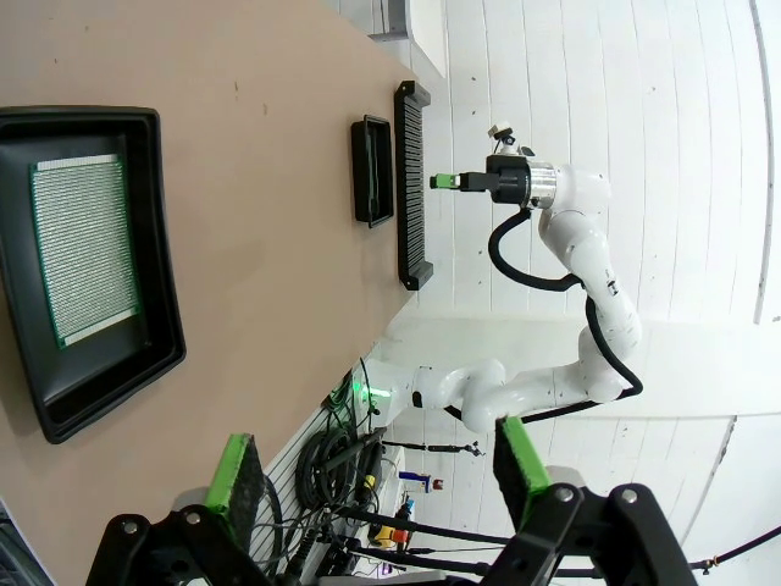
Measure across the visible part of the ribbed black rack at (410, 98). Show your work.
Real size ≈ 47.5 cm
Edges: (412, 81), (415, 289)
Size in pixels = √((415 − 412)² + (289 − 81)²) = 208 px
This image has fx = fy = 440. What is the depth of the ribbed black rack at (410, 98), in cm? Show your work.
Depth = focal length × real size / size in pixels = 440 × 47.5 / 208 = 100.5 cm
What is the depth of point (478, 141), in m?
2.03
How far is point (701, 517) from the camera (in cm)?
215.6
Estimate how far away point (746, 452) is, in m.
1.97
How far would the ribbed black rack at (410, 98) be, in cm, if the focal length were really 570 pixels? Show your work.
Depth = focal length × real size / size in pixels = 570 × 47.5 / 208 = 130.2 cm
